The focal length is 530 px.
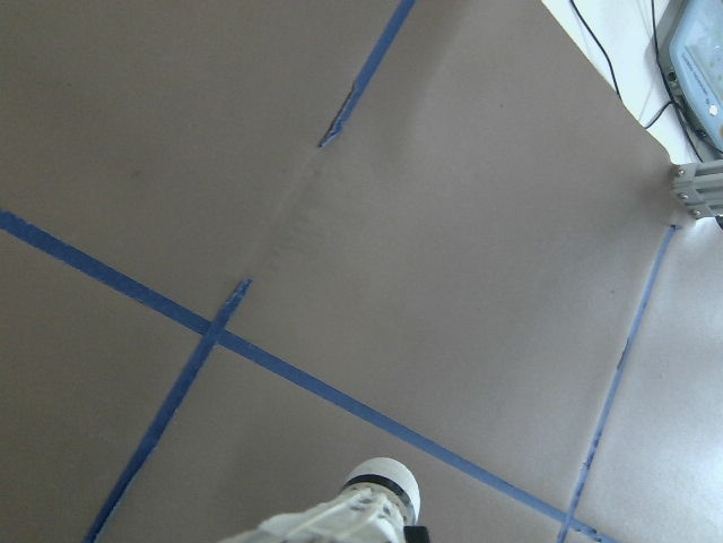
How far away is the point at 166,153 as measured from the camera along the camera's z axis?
1.051ft

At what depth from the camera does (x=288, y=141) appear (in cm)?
36.1

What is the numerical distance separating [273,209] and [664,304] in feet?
1.524

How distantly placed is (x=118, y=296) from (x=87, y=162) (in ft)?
0.254

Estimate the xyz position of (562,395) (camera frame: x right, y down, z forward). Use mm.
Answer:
(190, 108, 504)

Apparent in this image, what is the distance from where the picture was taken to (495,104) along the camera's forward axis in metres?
0.458

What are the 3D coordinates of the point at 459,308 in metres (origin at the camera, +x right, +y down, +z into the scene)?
(0.081, 0.022, 0.439)

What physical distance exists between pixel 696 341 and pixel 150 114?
624 mm

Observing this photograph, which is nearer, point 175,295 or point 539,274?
point 175,295

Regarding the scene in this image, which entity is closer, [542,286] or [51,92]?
[51,92]

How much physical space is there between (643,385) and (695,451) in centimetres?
13.6

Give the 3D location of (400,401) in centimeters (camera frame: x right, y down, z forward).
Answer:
(3.0, 9.2, 41.0)

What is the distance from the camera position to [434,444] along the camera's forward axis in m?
0.427

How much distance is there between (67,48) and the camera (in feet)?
0.961

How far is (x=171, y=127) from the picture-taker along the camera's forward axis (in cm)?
32.2

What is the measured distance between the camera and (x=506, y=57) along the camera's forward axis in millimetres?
465

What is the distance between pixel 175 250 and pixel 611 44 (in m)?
0.628

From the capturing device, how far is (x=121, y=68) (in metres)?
0.307

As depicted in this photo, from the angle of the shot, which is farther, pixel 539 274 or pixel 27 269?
pixel 539 274

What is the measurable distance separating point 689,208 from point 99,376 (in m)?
0.628

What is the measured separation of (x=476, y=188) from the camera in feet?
1.468

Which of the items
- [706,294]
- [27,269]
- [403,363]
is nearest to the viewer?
[27,269]

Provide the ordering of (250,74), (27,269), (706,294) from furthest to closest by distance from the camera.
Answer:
1. (706,294)
2. (250,74)
3. (27,269)
